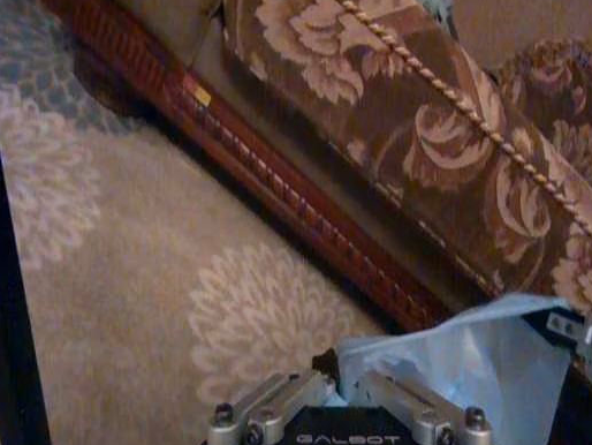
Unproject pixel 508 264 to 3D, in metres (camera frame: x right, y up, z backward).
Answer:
(0.378, -0.056, -0.642)

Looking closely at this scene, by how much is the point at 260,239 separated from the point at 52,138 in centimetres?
40.2

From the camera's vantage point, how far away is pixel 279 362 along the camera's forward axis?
658 mm

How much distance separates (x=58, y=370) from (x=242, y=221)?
43.4 cm

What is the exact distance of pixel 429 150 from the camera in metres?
0.610

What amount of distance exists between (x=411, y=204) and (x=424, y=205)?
0.070 ft

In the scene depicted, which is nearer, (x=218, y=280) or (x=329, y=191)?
(x=218, y=280)

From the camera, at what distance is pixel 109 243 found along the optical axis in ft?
1.978

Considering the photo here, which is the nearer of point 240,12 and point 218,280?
point 240,12

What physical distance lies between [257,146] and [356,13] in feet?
0.889

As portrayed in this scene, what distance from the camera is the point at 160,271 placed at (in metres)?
0.631

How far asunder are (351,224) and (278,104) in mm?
233

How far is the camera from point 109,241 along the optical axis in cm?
60.5

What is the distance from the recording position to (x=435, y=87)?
58.9 cm

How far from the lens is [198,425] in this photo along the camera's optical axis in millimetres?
512

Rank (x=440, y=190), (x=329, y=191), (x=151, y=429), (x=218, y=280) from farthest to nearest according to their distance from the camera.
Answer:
(x=329, y=191), (x=218, y=280), (x=440, y=190), (x=151, y=429)

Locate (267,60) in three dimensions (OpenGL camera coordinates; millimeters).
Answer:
(-44, 194, -608)

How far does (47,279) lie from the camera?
0.513 metres

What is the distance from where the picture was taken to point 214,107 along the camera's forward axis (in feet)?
2.391

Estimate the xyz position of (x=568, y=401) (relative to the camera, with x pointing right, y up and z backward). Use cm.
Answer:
(63.5, -31.3, -82.1)

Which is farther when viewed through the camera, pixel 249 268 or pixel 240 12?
pixel 249 268

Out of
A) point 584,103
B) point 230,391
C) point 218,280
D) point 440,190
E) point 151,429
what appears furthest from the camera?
point 584,103

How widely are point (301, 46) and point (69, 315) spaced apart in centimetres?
43.4
